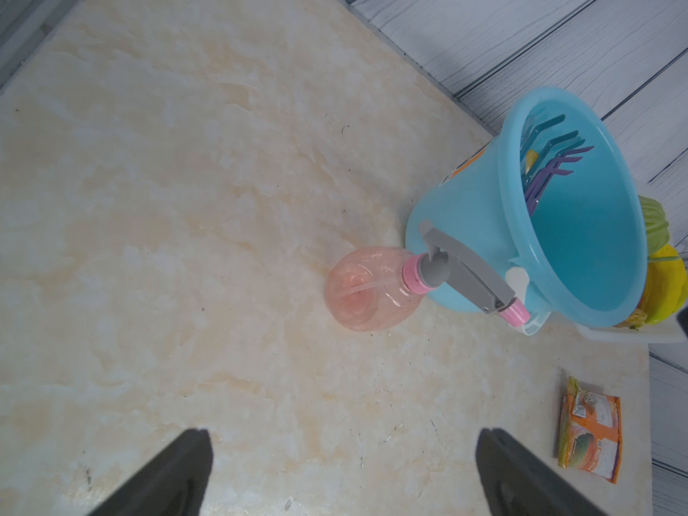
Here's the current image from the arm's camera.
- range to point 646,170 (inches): 22.8
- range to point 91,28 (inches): 11.1
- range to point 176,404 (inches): 9.8
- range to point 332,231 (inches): 14.0
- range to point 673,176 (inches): 22.7
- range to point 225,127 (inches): 12.7
